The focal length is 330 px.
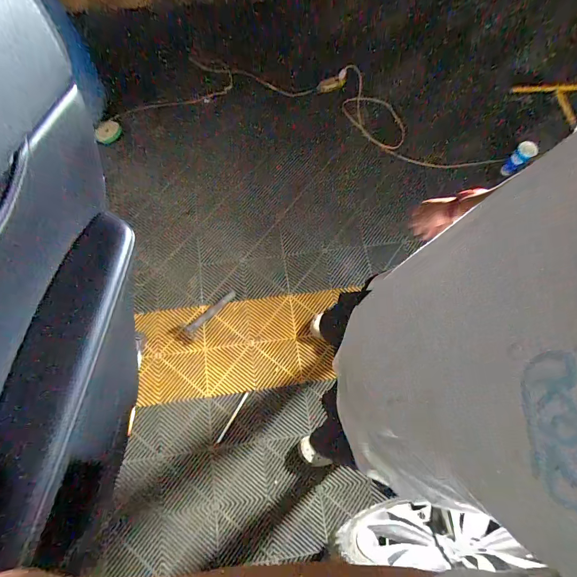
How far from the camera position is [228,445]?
51.88 inches

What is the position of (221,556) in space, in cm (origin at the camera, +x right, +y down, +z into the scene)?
(-23.5, 94.9, 117.3)

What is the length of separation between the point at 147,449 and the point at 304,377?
67.4 cm

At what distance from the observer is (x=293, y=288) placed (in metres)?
1.532

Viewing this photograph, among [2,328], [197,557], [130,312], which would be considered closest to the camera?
[2,328]

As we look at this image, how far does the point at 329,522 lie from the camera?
1223 millimetres

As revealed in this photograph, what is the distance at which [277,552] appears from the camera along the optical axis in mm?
1187

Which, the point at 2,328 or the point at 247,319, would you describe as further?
the point at 247,319

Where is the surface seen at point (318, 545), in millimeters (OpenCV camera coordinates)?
(109, 931, 1204)

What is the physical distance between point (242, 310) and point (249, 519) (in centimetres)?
80.7

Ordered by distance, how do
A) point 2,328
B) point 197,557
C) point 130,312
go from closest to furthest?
point 2,328 < point 197,557 < point 130,312

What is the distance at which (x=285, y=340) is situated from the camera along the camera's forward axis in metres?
1.444

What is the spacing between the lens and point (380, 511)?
3.645ft

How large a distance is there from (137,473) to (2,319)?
3.213ft

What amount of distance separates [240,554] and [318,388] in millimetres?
637

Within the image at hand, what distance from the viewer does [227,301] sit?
4.932 ft

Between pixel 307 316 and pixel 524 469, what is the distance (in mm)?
1279

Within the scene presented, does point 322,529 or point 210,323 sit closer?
point 322,529

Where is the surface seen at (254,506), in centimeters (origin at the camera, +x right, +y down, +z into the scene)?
(-13.0, 82.1, 125.0)

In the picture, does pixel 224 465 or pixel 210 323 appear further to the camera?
pixel 210 323

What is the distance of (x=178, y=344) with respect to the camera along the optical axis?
142.2 cm

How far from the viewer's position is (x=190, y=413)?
1.344 metres

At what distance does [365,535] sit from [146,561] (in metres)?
0.754
